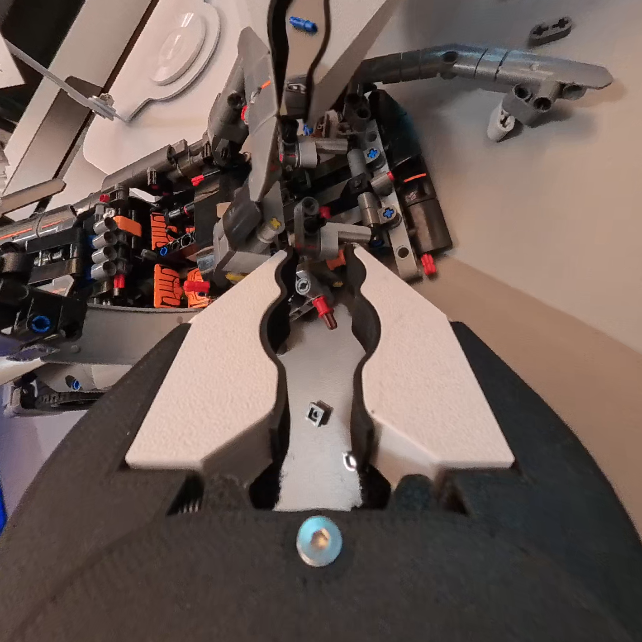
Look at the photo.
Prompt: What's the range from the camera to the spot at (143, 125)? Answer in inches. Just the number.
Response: 11.1

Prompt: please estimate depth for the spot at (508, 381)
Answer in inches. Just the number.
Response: 3.1

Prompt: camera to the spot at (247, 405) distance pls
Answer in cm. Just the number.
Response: 7.5

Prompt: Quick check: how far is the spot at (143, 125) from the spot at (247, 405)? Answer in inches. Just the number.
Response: 11.8

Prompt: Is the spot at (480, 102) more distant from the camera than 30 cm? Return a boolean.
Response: false

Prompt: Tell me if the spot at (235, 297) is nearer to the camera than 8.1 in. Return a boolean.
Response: true

